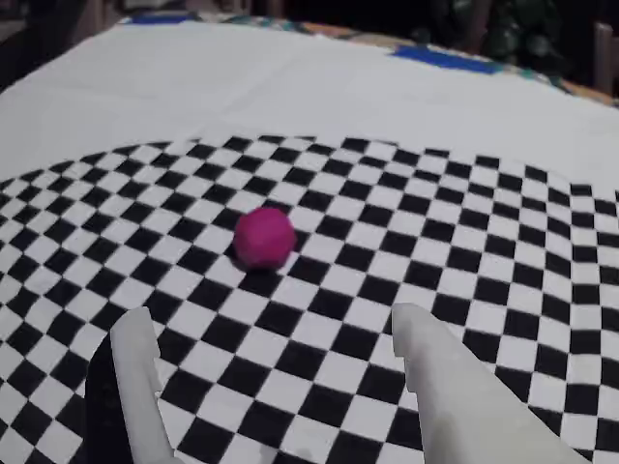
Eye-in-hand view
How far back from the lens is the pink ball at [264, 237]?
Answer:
Looks like 27.2 cm.
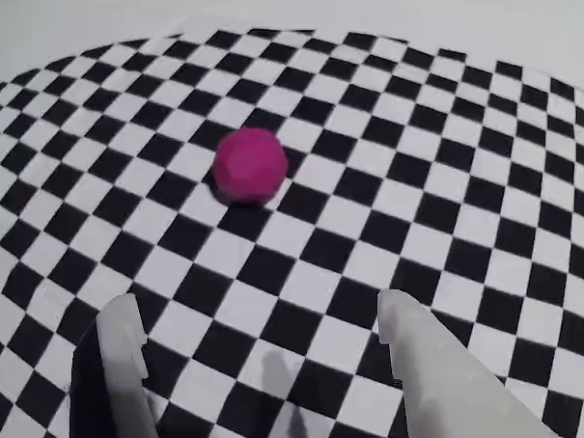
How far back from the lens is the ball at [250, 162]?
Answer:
Looks like 22.4 cm.
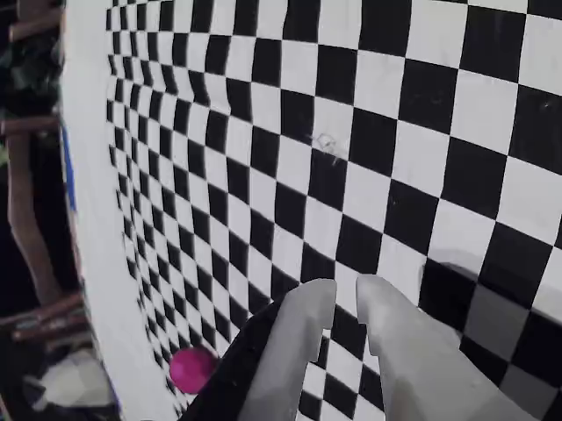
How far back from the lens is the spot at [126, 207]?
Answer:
Looks like 38.0 cm.
